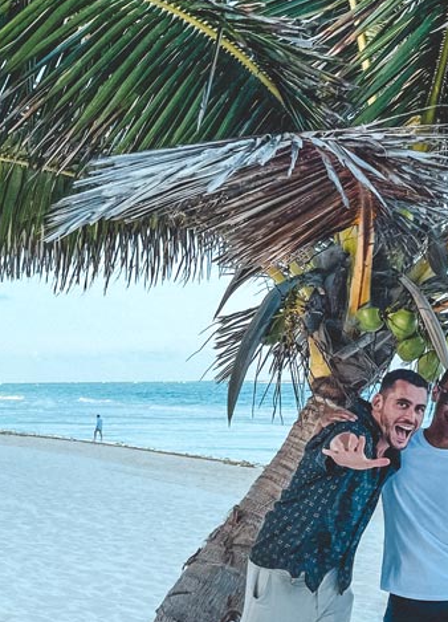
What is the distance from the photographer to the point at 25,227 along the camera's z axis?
212 inches

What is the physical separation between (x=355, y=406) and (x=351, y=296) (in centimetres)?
42

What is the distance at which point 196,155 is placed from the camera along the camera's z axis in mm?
3121

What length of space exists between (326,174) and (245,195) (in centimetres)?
28

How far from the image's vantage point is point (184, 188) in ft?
10.1

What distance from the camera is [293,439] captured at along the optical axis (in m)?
4.33

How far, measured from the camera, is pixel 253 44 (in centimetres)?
388

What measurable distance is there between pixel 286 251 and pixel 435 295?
796 mm

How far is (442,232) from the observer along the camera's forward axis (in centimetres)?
387

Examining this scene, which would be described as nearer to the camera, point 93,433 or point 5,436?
point 5,436

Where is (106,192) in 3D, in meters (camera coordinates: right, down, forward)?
(-0.34, -0.35, 3.04)

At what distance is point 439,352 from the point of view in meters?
3.50

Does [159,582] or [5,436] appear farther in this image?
[5,436]

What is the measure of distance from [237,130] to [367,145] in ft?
3.89

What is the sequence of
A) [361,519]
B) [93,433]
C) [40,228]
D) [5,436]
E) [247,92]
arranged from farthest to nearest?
1. [93,433]
2. [5,436]
3. [40,228]
4. [247,92]
5. [361,519]

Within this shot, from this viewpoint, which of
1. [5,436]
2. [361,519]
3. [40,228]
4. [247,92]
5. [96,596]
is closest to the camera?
[361,519]

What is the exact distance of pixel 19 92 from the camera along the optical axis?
13.3 ft

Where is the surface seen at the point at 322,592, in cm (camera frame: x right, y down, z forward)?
(33, 95, 346)

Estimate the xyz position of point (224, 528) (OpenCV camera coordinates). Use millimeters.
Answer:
(5, 949, 4490)

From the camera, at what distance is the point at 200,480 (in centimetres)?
2071

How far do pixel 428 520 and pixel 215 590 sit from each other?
3.86 ft

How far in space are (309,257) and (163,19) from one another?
1.13 metres

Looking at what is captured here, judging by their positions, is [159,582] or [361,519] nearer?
[361,519]
